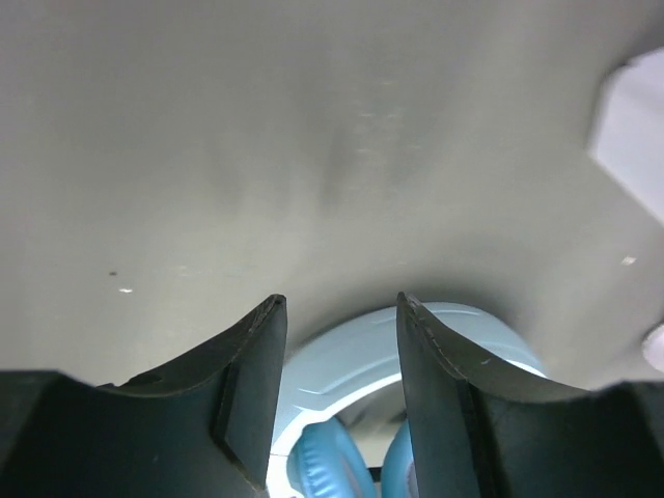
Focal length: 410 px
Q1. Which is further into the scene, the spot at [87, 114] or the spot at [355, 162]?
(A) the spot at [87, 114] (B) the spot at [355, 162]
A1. (B) the spot at [355, 162]

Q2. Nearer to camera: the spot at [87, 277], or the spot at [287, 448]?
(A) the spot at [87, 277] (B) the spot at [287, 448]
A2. (A) the spot at [87, 277]

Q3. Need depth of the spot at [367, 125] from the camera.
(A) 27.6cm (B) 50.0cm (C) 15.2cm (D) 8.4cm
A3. (C) 15.2cm

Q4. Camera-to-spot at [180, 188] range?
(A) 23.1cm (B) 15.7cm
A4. (B) 15.7cm

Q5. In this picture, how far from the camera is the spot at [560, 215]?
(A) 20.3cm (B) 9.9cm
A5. (A) 20.3cm

